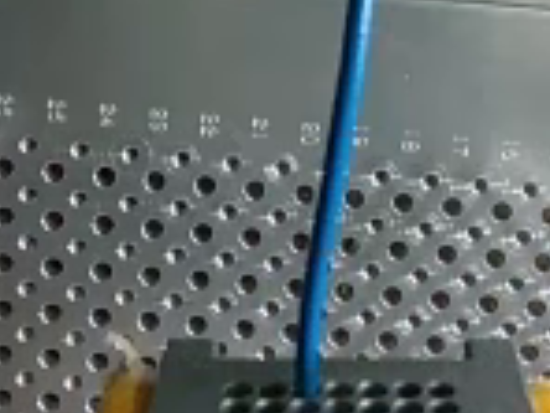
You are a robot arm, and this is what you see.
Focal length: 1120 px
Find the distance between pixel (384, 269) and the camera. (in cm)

Roughly 45.6 cm from the viewpoint.

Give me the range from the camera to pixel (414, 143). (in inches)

Estimated at 17.4 in.

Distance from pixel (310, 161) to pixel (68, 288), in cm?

11.3 cm

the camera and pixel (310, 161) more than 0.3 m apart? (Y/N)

Y

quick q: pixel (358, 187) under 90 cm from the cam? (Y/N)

Y

